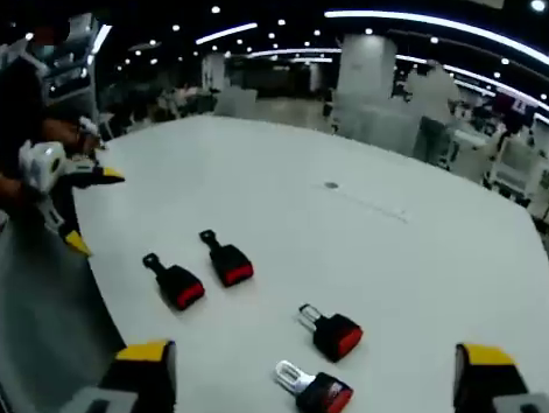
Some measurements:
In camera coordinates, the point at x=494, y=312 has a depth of 273 millimetres.
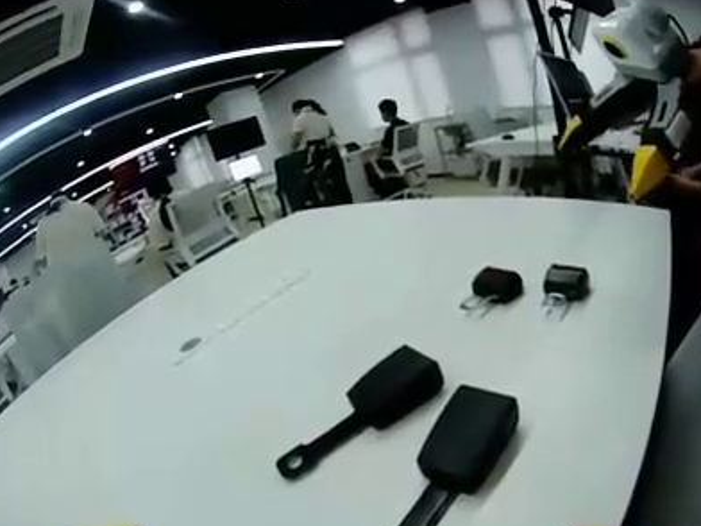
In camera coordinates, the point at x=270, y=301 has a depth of 621 millimetres.
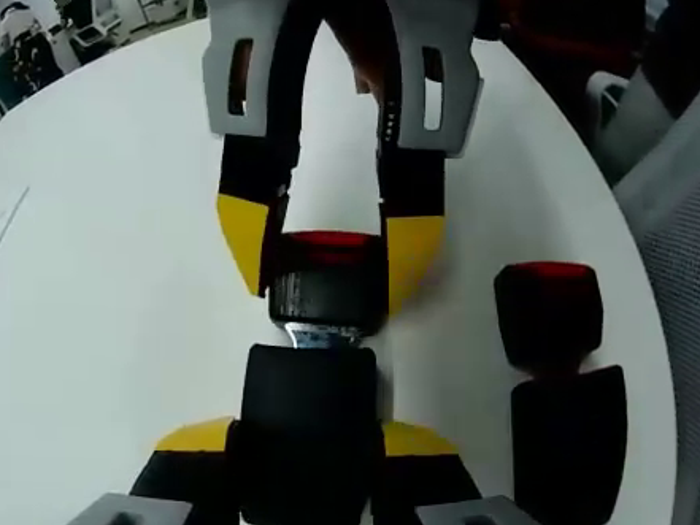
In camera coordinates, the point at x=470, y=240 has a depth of 175 millimetres.
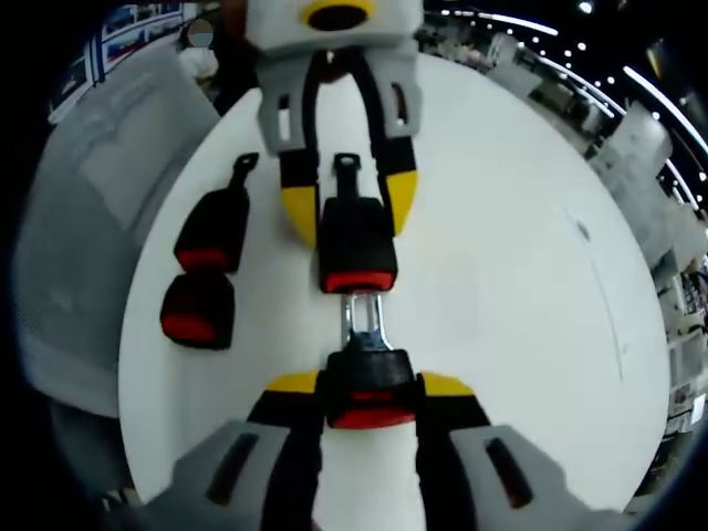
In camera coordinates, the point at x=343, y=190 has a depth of 193 millimetres.
